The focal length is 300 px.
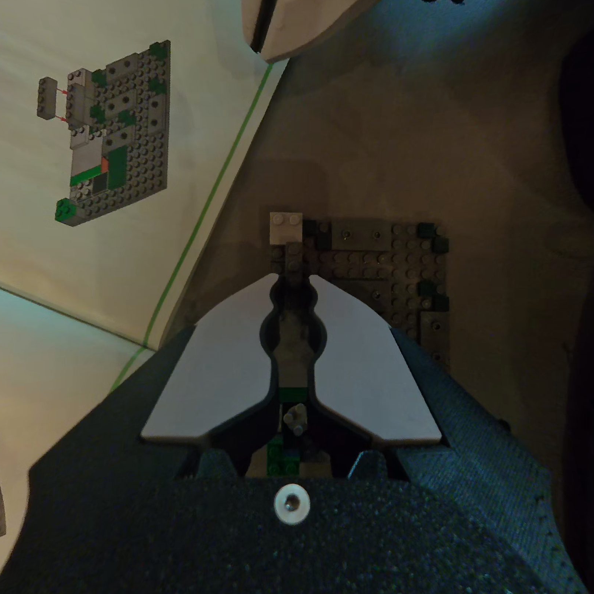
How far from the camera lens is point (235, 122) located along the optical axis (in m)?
0.16

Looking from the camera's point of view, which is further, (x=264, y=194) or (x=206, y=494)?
(x=264, y=194)

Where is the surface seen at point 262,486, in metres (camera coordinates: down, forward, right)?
(0.033, 0.051, -0.006)

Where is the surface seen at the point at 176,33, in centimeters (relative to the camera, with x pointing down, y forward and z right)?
(-14.4, 16.4, -6.6)

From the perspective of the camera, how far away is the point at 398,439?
0.206 feet

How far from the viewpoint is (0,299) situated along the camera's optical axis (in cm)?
15.0

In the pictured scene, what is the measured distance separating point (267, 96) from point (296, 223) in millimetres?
78

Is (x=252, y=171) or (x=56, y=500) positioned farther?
(x=252, y=171)

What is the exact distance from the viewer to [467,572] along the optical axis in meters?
0.04

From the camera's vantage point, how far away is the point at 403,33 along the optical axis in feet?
0.56

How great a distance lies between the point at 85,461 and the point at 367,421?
58 millimetres

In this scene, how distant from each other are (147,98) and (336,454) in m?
0.19

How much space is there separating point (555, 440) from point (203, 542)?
0.673 ft

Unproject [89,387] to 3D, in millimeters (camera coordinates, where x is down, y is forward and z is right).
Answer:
(43, 140, -98)

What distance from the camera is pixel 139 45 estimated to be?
0.535ft

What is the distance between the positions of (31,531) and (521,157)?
244 mm

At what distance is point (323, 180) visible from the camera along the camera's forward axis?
167 mm

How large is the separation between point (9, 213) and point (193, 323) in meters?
0.11

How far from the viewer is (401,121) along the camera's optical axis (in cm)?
17.0

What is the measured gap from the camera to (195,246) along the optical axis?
159mm

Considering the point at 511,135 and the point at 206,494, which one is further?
the point at 511,135
